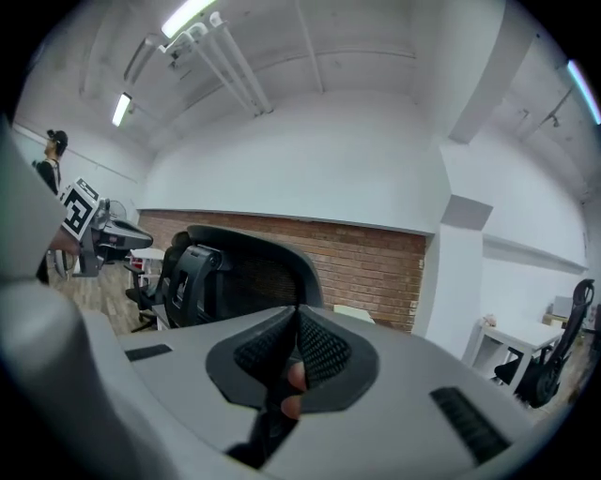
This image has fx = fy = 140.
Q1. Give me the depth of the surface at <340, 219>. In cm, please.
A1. The camera is 100.9 centimeters from the surface at <340, 219>.

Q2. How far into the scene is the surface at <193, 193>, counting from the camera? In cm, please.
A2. Somewhere near 156.9 centimeters.

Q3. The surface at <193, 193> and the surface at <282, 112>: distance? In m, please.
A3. 1.534 meters

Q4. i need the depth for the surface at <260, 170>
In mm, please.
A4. Roughly 1291 millimeters from the viewpoint.

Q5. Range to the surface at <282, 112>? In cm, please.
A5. The depth is 141.0 centimeters.

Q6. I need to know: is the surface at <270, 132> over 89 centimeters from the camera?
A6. Yes.

